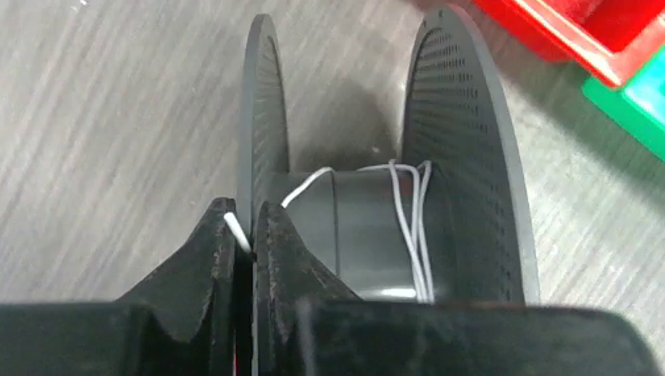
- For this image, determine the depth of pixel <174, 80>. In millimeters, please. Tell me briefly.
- The range from the camera to pixel <174, 80> is 312 mm.
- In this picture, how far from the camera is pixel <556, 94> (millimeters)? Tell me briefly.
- Pixel <556, 94> is at a depth of 309 mm.
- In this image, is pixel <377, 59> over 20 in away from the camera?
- no
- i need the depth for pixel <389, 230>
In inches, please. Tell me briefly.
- The camera is separated from pixel <389, 230> by 7.9 in.
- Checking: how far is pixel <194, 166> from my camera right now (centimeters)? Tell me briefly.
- Relative to the camera, pixel <194, 166> sits at a depth of 32.0 cm.
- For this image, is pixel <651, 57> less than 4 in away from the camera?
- no
